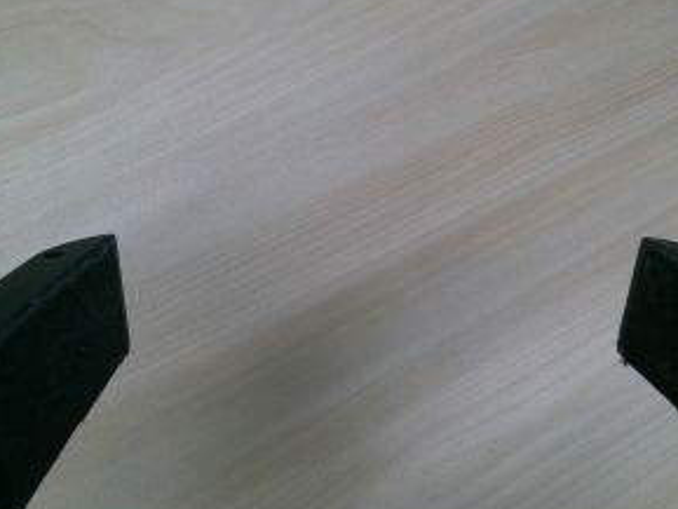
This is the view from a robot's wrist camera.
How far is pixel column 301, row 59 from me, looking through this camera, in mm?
~175 millimetres
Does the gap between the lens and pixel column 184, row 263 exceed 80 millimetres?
Yes
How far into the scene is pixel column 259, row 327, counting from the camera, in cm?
~15.4 centimetres
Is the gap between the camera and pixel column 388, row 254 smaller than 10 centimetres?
No
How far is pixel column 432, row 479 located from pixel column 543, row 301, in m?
~0.067 metres
